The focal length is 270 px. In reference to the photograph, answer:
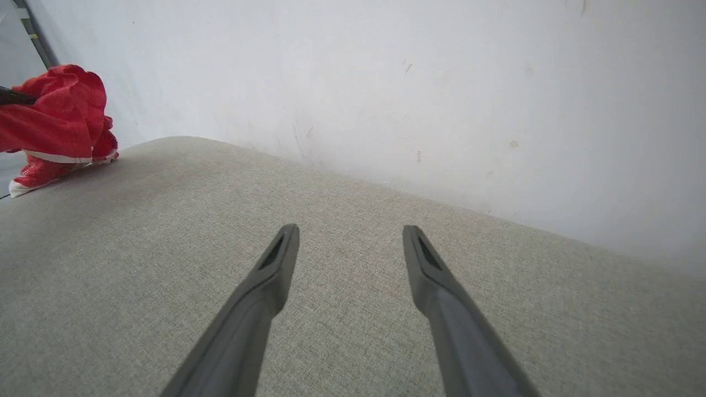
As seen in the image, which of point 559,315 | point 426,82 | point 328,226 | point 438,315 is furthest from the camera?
point 426,82

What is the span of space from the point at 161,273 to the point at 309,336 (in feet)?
0.45

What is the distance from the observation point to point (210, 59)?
1.928ft

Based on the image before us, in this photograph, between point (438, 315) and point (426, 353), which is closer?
point (438, 315)

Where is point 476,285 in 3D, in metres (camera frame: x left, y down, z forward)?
(-0.094, 0.067, 0.201)

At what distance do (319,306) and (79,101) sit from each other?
1.223 feet

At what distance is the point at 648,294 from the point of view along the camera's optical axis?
0.20 metres

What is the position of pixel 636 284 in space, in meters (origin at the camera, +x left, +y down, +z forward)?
(-0.227, 0.070, 0.204)

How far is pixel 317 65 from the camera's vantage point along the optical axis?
44.7cm

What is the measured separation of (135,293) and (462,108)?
1.286 feet

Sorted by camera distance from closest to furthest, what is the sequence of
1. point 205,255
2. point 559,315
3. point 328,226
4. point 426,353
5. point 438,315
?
point 438,315 → point 426,353 → point 559,315 → point 205,255 → point 328,226

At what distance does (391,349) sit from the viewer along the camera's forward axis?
6.37 inches

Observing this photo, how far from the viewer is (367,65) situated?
398 millimetres

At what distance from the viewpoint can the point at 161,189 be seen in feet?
1.10

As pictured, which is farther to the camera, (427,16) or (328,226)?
(427,16)

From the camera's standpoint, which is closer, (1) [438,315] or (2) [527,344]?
(1) [438,315]

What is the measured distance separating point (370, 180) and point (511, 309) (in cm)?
34.9

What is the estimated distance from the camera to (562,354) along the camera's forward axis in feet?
0.51

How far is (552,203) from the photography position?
35.1 cm

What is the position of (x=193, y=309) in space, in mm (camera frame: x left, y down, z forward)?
(108, 79, 188)

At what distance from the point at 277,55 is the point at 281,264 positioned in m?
0.49

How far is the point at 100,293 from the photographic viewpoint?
20.2 centimetres

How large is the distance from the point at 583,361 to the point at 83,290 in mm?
351
